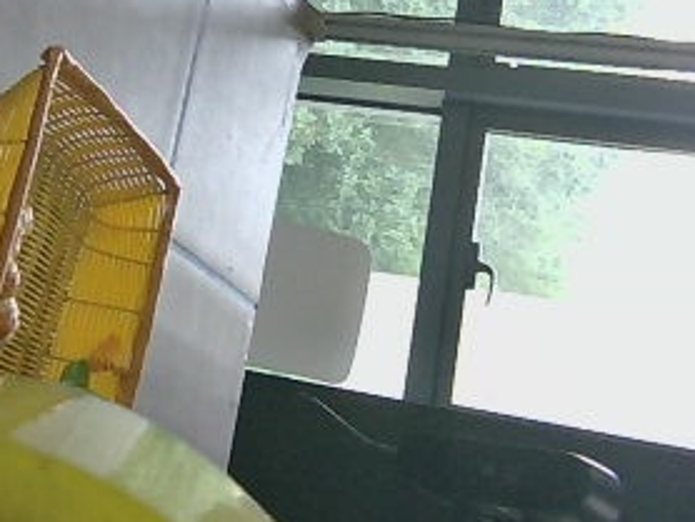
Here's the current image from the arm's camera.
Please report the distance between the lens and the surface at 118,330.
0.928 meters
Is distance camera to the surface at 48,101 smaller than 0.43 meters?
No
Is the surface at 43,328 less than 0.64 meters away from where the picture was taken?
No
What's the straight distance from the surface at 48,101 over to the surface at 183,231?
0.496 meters
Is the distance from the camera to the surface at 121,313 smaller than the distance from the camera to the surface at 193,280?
Yes
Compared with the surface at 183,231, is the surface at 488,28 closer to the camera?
No
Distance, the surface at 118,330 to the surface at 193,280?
0.323 meters
